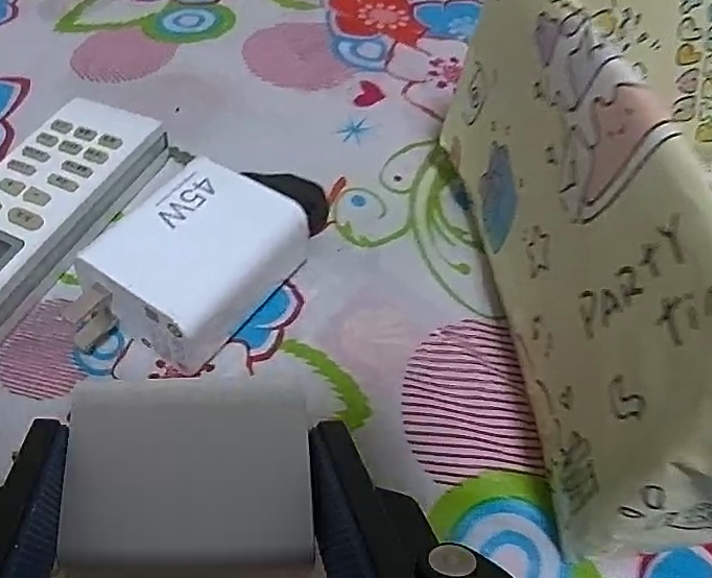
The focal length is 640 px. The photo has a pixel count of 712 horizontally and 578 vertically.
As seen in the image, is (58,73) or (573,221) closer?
(573,221)

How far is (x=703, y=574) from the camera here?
0.16 meters

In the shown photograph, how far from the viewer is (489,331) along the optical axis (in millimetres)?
202

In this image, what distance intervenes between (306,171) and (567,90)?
119 millimetres

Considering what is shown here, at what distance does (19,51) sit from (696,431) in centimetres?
32.9

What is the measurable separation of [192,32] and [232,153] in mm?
103

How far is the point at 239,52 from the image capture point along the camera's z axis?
0.948ft

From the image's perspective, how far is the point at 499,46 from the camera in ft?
0.59

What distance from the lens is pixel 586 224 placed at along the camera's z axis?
5.53 inches

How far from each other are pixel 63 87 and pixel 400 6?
18.8 cm

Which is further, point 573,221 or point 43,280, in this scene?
point 43,280

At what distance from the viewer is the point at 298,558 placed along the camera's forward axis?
102 millimetres

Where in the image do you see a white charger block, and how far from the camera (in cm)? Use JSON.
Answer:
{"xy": [189, 473], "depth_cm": 10.7}

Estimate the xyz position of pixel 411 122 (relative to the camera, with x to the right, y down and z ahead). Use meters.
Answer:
(0.025, -0.069, 0.266)

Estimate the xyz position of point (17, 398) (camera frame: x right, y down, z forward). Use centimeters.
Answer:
(-9.7, 3.3, 16.7)

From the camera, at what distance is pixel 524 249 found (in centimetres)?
18.0

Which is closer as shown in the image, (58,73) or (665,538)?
(665,538)

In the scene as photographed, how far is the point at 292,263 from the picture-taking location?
19.9 centimetres
